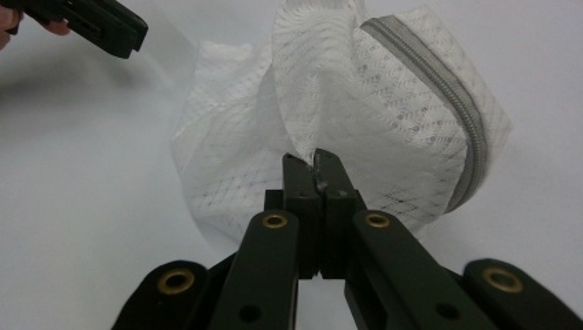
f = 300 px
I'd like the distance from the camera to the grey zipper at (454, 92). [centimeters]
Its depth is about 10.4 centimeters.
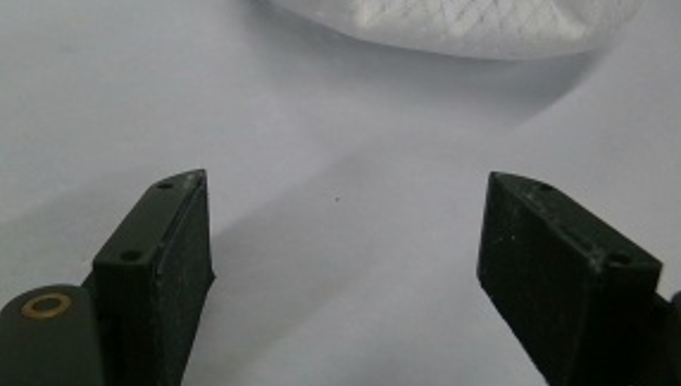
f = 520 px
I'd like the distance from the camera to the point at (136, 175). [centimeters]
Its depth is about 12.9 centimeters.
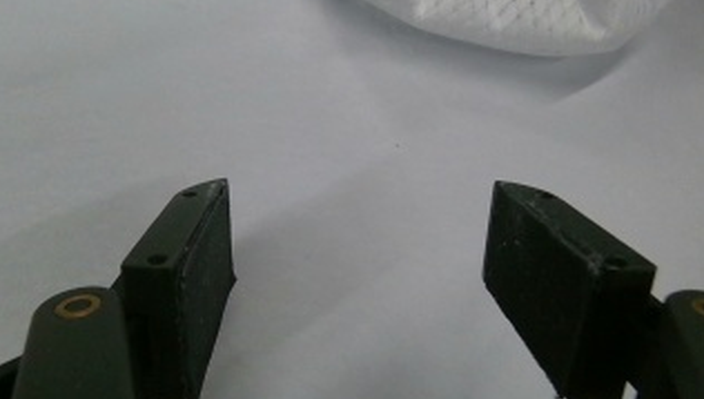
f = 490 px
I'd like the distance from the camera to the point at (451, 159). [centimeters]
Its depth is about 17.2 centimeters.
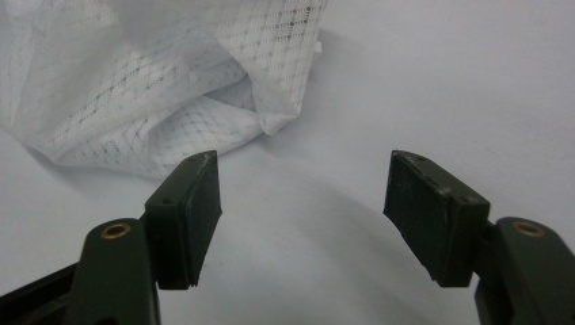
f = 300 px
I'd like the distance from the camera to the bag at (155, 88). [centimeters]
Its depth is about 14.3 centimeters.
